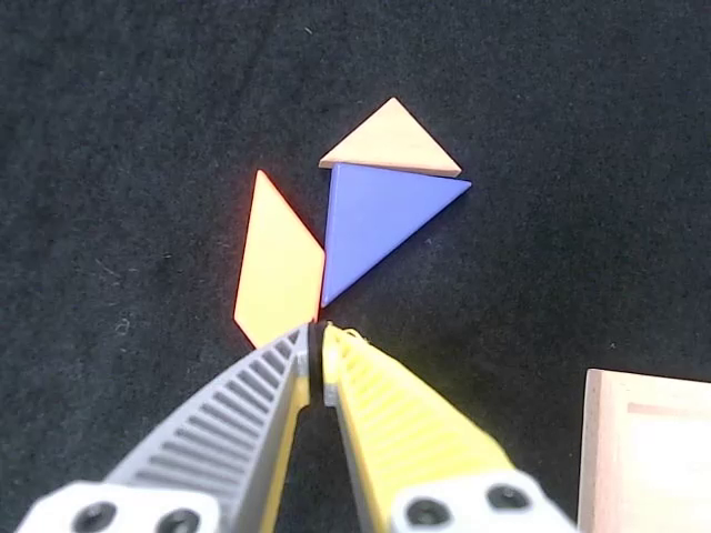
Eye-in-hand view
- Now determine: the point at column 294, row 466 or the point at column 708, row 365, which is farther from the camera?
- the point at column 708, row 365
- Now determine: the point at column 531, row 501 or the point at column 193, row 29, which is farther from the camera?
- the point at column 193, row 29
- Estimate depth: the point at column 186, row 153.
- 16.6 cm
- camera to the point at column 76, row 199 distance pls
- 15.9 cm
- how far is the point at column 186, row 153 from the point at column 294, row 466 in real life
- 10.6 cm
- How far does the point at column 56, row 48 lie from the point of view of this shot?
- 16.5 cm
